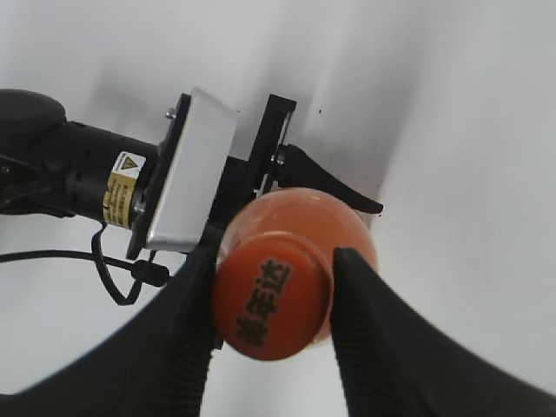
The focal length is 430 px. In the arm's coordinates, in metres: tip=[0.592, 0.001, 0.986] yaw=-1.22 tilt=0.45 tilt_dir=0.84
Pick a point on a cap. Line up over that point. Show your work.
Cap: at (271, 300)
Going straight down, the gripper lands at: (276, 284)
Offset right in the image ≈ 0.002 m
Offset up in the image ≈ -0.001 m
Image right, in the arm's axes = (cos(yaw), sin(yaw)) = (cos(-1.22), sin(-1.22)) = (0.344, -0.939)
Image up, in the arm's axes = (-sin(yaw), cos(yaw)) = (0.939, 0.344)
Move = offset right * image right + offset up * image up = 0.002 * (0.344, -0.939) + (-0.001) * (0.939, 0.344) = (0.000, -0.002) m
Target = tip + move = (0.592, 0.001) + (0.000, -0.002) = (0.592, -0.001) m
Distance to move = sqrt(0.000^2 + (-0.002)^2) = 0.002 m
Lined up to begin with (within 0.02 m)? 0.002 < 0.02, so yes
